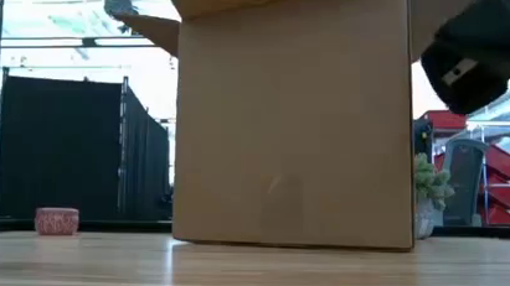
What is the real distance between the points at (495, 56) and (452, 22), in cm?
4.1
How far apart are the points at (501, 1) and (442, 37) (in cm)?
3.6
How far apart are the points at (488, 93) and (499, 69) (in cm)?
4.6
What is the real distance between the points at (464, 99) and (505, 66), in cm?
7.9
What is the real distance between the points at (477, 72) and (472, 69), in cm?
0.8
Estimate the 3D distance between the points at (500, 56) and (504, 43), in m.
0.009
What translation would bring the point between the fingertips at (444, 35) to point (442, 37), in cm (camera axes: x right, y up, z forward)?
-0.1, -0.1, 0.1
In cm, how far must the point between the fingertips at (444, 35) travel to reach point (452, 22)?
0.7
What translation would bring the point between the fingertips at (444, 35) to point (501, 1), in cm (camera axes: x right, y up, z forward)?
3.0, 1.7, -0.3
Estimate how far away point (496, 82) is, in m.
0.303
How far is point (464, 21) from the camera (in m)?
0.223
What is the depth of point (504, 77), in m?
0.269
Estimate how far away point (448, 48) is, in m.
0.232
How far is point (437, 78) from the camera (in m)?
0.330
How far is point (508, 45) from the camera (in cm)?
24.4
